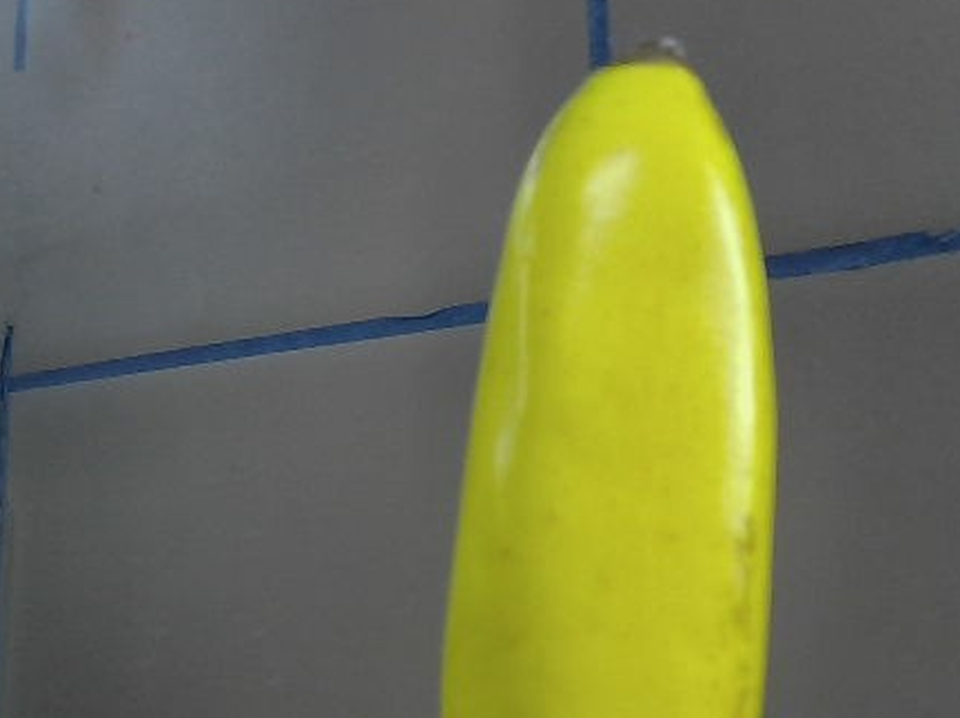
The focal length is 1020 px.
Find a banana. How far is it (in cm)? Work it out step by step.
Location: (610, 583)
Endpoints: (462, 502), (772, 516)
Apparent size = sqrt((772 - 462)^2 + (516 - 502)^2) = 310 px
Real size ≈ 3.8 cm
Distance = focal length * real size / apparent size = 1020 * 3.8 / 310 = 12.5 cm
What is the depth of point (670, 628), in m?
0.116
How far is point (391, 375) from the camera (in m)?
0.481
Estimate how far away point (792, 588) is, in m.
0.378
